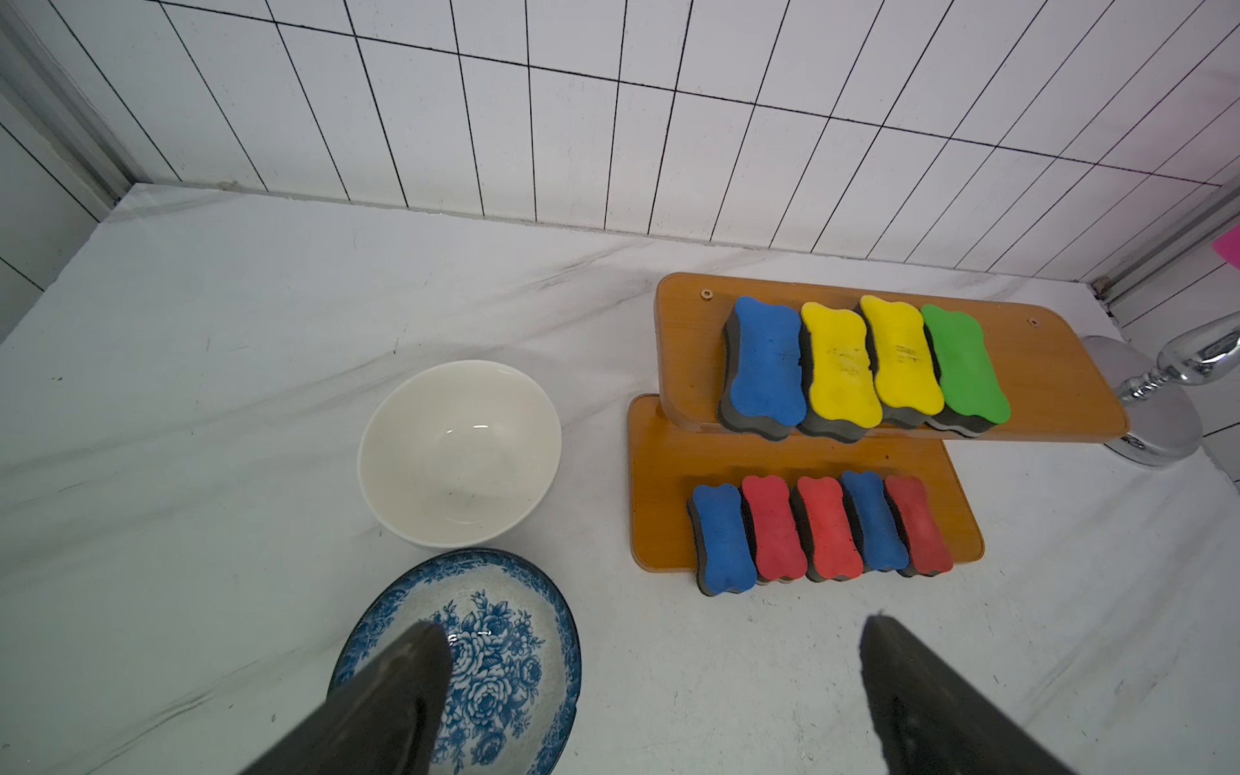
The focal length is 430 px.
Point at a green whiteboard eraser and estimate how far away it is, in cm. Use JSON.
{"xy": [963, 365], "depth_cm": 23.4}
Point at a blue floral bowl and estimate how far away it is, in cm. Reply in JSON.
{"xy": [564, 624], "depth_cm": 23.6}
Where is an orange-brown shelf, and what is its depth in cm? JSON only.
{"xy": [699, 322], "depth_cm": 24.4}
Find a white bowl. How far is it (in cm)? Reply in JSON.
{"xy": [403, 417], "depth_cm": 28.5}
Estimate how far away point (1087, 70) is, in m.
0.40
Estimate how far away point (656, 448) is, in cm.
34.8
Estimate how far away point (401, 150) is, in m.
0.42
